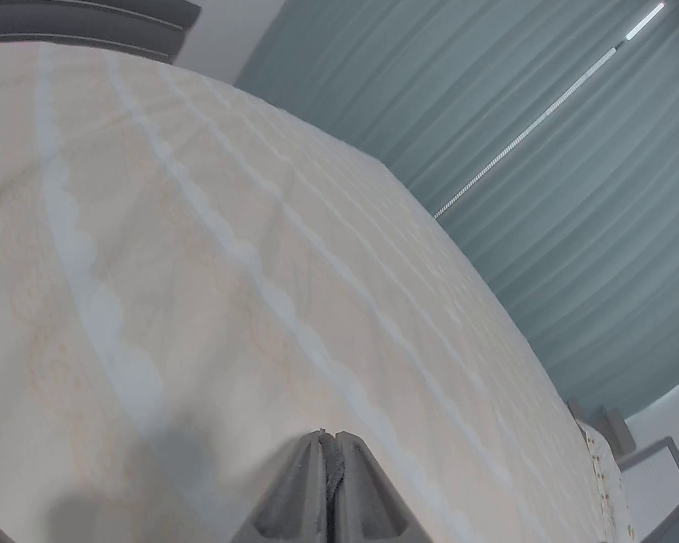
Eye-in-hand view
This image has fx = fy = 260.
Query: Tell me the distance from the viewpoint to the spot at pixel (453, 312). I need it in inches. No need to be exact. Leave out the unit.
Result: 13
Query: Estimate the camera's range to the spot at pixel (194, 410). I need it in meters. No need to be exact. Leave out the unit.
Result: 0.07
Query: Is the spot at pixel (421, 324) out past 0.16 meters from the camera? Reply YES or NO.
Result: YES
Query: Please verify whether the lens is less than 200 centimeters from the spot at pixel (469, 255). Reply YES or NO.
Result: YES
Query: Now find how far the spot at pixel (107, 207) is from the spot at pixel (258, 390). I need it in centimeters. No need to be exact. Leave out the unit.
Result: 11
